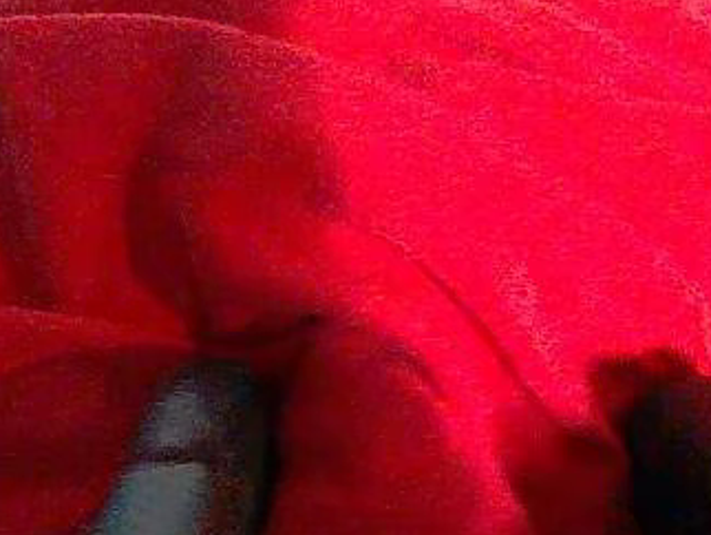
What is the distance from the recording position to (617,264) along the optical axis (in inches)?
3.54

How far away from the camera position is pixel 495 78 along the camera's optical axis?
0.096 m

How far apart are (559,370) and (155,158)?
1.84 inches

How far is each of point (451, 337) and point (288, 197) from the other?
21mm

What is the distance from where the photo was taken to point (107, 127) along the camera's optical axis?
0.098 m

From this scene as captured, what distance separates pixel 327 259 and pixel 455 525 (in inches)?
1.06

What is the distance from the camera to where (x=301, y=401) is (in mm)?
82

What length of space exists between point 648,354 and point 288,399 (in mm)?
37

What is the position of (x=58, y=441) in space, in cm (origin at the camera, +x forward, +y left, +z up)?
(9.5, 3.2, -1.9)

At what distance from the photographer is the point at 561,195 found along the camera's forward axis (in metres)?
0.091

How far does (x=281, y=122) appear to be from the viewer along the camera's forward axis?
8.8 cm

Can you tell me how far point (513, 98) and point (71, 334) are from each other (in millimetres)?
53

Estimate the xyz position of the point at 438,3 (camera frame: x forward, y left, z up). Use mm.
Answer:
(101, -9, 29)

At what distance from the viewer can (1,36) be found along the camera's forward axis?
4.18 inches

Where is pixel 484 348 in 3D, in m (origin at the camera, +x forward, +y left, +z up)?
(0.083, -0.012, -0.008)

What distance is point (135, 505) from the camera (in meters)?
0.068

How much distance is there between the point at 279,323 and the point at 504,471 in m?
0.025

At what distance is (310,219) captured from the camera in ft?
0.280
